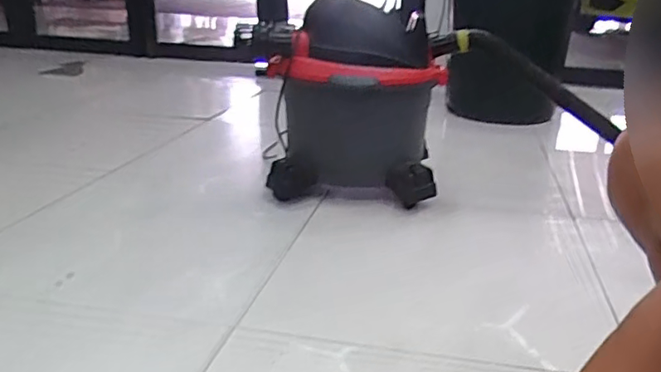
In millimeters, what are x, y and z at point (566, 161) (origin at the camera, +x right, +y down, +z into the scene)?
(852, -89, 1965)

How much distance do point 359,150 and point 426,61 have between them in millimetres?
276

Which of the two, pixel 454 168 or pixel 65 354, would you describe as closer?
pixel 65 354

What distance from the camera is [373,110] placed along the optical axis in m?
1.262

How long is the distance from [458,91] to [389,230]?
1.937 ft

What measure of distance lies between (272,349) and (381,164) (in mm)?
689

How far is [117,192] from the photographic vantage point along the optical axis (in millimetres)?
1374

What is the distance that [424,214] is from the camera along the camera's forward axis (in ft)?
4.284

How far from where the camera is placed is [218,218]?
1.304 meters

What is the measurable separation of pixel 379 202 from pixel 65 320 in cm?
73.7

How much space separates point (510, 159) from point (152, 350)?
1358mm

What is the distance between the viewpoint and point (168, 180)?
1.522m

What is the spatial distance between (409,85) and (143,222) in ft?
2.159

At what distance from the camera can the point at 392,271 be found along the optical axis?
1.199 metres

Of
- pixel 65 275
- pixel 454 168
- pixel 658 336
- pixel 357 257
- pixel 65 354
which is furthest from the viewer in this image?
pixel 454 168

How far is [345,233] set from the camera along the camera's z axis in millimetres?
1216

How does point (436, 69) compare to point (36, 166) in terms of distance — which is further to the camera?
point (36, 166)

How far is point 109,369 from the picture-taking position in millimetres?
881

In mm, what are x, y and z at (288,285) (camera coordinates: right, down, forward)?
(-81, 195, 1108)

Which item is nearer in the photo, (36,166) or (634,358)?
(634,358)

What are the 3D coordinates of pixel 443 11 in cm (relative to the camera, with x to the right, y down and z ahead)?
(45.4, -70.1, 221.1)

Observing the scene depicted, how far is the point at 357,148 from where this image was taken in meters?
1.415

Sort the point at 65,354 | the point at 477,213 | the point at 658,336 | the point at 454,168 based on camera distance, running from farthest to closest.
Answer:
1. the point at 454,168
2. the point at 477,213
3. the point at 65,354
4. the point at 658,336
